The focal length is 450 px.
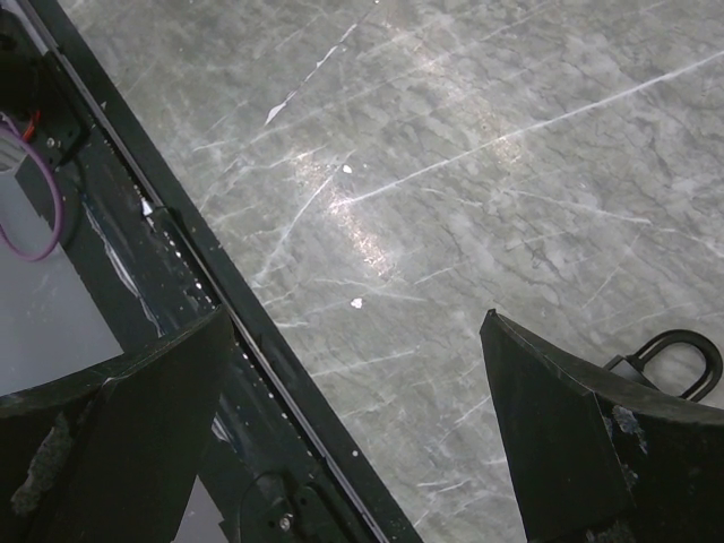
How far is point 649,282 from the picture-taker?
280mm

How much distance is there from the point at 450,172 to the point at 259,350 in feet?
0.73

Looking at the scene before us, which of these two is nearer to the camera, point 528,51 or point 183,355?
point 183,355

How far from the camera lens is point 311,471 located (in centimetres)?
36.8

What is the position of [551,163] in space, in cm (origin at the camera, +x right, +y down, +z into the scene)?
(12.3, -7.2, 30.1)

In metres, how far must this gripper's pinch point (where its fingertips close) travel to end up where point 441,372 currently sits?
0.20

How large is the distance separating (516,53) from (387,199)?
0.447 ft

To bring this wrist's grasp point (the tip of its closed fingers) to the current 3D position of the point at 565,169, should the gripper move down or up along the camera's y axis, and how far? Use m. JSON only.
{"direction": "up", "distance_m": 0.086}

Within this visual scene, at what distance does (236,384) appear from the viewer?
393 mm

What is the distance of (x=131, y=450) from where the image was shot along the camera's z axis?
90 millimetres

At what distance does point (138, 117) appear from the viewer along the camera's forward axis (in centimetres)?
43.7

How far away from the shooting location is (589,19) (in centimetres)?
29.1

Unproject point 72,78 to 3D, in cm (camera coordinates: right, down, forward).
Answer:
(-32.0, -20.5, 47.3)

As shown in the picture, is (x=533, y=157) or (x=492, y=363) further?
(x=533, y=157)

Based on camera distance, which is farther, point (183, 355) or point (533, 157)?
point (533, 157)

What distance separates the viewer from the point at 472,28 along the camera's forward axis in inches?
12.56

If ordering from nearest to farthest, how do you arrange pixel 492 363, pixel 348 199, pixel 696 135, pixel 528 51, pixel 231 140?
pixel 492 363 → pixel 696 135 → pixel 528 51 → pixel 348 199 → pixel 231 140

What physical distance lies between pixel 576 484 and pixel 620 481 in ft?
0.05

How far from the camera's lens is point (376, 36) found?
0.35m

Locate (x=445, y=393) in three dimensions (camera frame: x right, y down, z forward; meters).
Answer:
(0.055, 0.092, 0.328)

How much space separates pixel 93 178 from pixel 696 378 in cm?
54.7

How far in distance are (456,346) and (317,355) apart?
0.378 feet

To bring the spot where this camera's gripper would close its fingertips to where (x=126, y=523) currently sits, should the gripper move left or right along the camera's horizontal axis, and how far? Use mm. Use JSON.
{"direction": "left", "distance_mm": 44}

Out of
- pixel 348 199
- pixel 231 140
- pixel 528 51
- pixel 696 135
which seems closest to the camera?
pixel 696 135

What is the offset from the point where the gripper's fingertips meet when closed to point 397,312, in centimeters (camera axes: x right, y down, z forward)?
(2.6, 1.5, 19.2)

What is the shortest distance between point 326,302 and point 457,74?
0.20 m

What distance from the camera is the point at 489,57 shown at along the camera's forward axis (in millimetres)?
315
